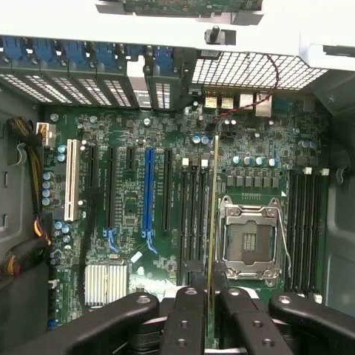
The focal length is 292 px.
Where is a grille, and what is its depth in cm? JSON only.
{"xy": [251, 70], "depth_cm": 24.9}
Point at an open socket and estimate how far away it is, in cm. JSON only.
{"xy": [249, 241], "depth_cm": 33.2}
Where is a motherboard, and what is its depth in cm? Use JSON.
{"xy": [128, 222], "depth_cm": 32.5}
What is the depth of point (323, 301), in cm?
33.8
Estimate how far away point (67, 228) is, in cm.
31.3
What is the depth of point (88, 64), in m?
0.212
